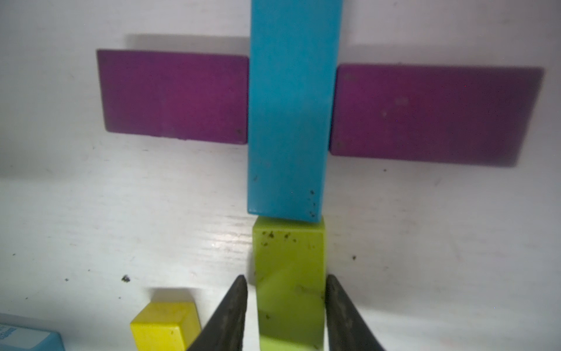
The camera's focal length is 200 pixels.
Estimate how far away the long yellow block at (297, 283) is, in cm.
8.1
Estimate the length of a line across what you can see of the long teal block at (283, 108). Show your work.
True size ≈ 2.8 cm
Opposite edges: (248, 107), (331, 111)
Size in the image = √((331 - 248)² + (111 - 107)²) = 83 px
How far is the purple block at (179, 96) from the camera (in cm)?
7.5
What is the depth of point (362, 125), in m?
0.064
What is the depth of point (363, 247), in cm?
8.8
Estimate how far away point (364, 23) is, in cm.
6.9
